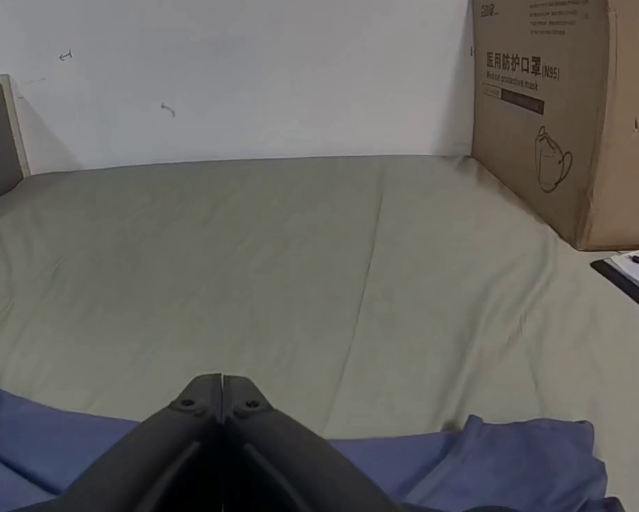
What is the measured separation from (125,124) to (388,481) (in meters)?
1.18

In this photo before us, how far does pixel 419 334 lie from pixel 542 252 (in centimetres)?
32.5

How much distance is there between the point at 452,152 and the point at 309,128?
1.473 ft

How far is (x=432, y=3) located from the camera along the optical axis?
95.0 centimetres

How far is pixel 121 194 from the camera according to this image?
0.88 m

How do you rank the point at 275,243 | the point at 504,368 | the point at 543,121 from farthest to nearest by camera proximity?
the point at 543,121 → the point at 275,243 → the point at 504,368

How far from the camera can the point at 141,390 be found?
1.183ft

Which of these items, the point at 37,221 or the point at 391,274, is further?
the point at 37,221

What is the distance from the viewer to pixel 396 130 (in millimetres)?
1125

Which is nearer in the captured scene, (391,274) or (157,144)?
(391,274)

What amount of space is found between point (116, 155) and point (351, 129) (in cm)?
74.9

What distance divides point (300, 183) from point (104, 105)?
70.0 centimetres

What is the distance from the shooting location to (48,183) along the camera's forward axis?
1.00 metres

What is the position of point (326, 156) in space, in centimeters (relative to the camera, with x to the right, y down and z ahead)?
(2.6, -29.3, 116.0)

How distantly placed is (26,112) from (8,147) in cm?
14.5

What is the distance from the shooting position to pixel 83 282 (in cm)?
52.3

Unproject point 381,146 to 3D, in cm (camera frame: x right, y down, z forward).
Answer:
(19.4, -31.7, 114.5)

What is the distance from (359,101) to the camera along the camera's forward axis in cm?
108.0

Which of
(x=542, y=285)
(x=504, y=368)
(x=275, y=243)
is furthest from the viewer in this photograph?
(x=275, y=243)

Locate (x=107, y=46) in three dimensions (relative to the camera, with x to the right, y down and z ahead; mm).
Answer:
(-613, -635, 949)

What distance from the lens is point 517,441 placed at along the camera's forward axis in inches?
12.26

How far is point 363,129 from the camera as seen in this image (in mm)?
1119

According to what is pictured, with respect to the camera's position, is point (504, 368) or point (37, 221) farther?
point (37, 221)
